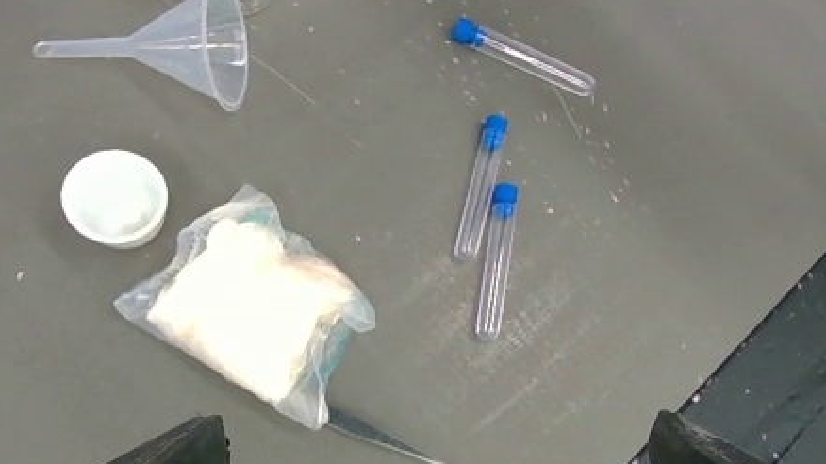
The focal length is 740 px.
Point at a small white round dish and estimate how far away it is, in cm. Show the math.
Position in the image: (112, 195)
Edges: (61, 198), (166, 198)
Size in the image = 166 - 61 = 105 px
Actual size ≈ 4.6 cm
Distance = focal length * actual size / size in the image = 740 * 4.6 / 105 = 32.4 cm
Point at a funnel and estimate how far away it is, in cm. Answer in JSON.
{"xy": [197, 44], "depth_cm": 33.9}
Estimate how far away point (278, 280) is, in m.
0.360
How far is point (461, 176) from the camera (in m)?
0.414
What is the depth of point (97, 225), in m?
0.337
